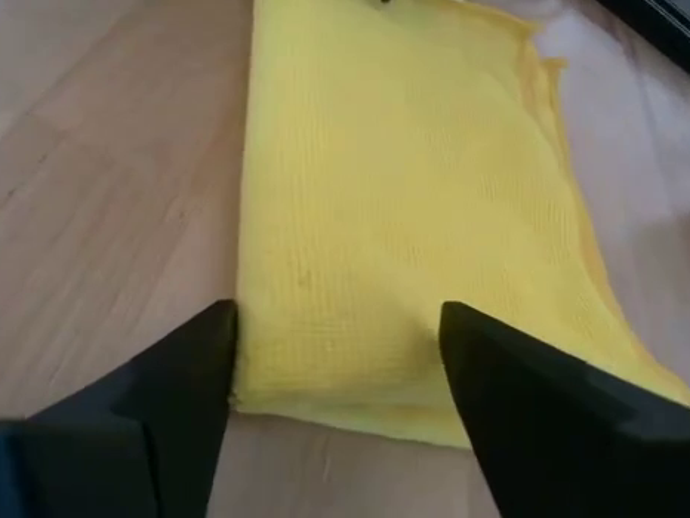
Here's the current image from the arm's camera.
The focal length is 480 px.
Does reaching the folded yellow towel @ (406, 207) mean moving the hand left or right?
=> right
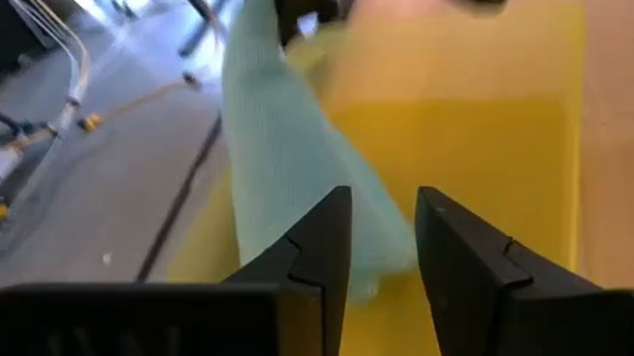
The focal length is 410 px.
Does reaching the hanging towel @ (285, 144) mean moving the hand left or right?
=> left
